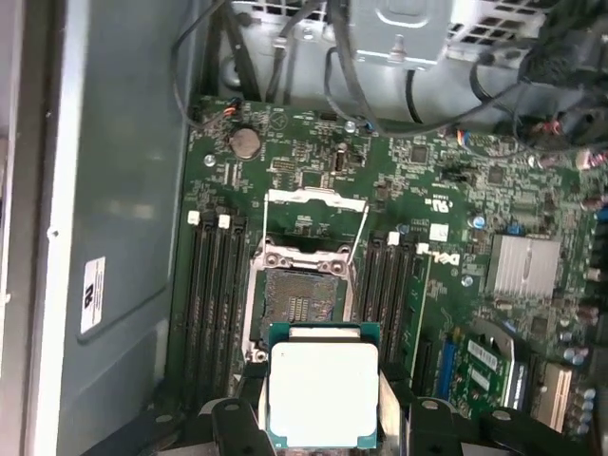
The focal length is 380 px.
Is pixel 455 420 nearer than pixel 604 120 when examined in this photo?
Yes

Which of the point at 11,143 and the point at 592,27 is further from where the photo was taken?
the point at 592,27

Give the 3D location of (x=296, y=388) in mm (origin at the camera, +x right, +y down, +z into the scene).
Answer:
(-3, 59, 142)

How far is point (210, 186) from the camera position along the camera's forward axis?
0.878 ft

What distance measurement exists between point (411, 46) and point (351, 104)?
3.81 inches

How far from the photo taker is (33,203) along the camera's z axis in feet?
0.386

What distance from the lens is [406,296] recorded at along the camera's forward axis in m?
0.273

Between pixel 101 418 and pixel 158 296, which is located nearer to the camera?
pixel 101 418

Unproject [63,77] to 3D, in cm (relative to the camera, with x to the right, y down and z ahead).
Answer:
(-7.5, -4.8, 11.5)

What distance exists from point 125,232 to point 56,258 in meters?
0.069

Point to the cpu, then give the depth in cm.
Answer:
[324, 394], 14.3 cm

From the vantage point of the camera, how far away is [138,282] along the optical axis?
0.691 ft

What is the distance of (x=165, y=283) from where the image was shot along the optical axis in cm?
25.8

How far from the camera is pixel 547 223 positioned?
0.277 m

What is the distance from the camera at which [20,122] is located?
115mm

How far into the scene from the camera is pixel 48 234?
119mm

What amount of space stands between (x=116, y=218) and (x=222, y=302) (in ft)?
0.376

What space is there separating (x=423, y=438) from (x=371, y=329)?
6.4cm
